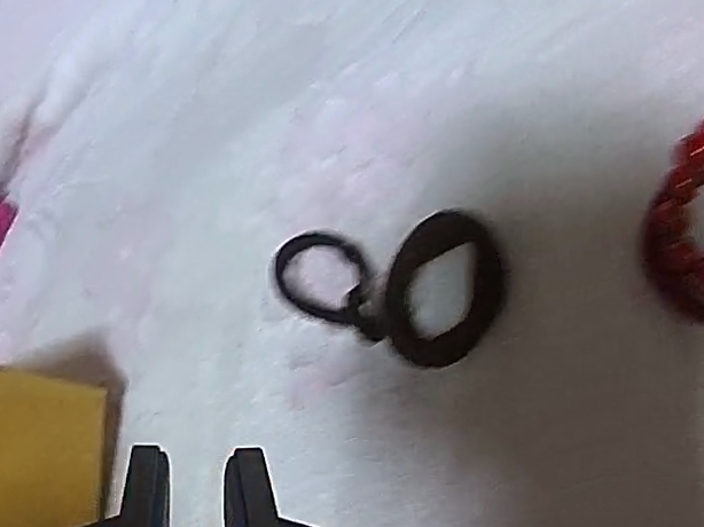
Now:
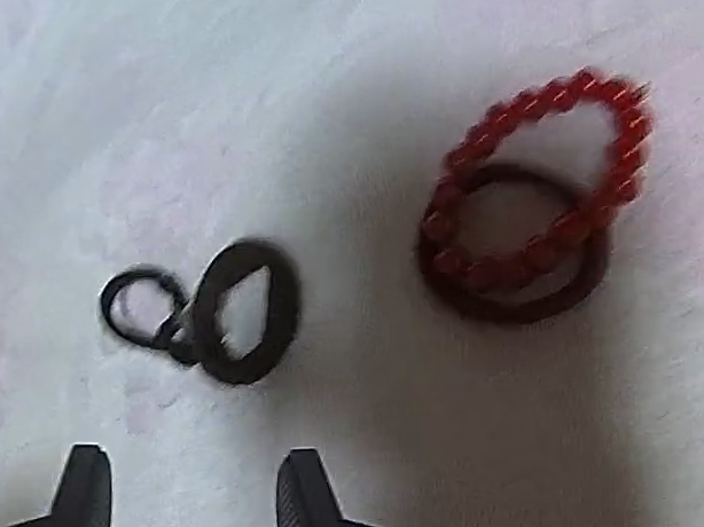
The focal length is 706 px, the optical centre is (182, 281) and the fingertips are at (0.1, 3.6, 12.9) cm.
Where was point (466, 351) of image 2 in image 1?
[683, 352]
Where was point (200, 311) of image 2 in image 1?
[392, 282]
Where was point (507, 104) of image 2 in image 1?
out of view
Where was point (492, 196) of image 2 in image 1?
out of view
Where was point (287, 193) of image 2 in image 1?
[496, 167]
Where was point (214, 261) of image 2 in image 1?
[414, 231]
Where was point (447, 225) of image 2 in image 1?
[678, 216]
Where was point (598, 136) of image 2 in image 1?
out of view
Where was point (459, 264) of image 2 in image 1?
[688, 258]
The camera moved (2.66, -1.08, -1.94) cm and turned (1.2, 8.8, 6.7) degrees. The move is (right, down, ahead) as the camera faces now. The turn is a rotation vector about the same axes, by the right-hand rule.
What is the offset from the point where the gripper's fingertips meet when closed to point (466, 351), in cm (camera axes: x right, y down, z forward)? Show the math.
Same point in image 1: (683, 352)
Lens distortion: too large to triangulate
Estimated depth: about 17.8 cm
Right of the camera: about 7.6 cm
Down from the camera: about 1.9 cm
Offset = (right, down, depth) - fingertips = (7.6, 1.9, 17.8) - (0.1, 3.6, 12.9) = (7.5, -1.7, 4.9) cm
Between the fingers? no
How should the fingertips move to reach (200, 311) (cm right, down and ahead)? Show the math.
Same point in image 1: (392, 282)
Lens distortion: too large to triangulate
Estimated depth: about 24.5 cm
Right of the camera = (x - centre x) * depth / focal length = (200 - 182) * 24.5 / 706 = 0.6 cm
Down from the camera = (y - centre y) * depth / focal length = (311 - 281) * 24.5 / 706 = 1.0 cm
Offset = (right, down, depth) - fingertips = (0.6, 1.0, 24.5) - (0.1, 3.6, 12.9) = (0.5, -2.6, 11.6) cm
Between the fingers? no
